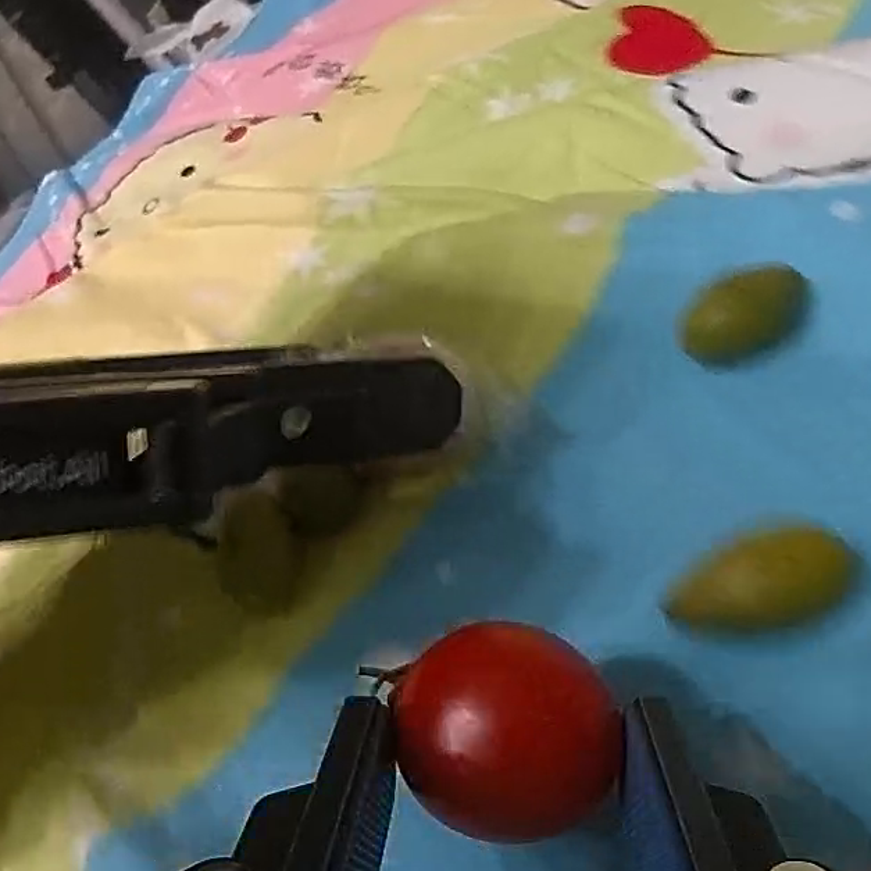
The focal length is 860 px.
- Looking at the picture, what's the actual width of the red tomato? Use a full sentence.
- In reality, the red tomato is 0.030 metres wide.
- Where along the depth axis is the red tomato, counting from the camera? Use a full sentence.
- The red tomato lies at roughly 0.110 metres from the camera.
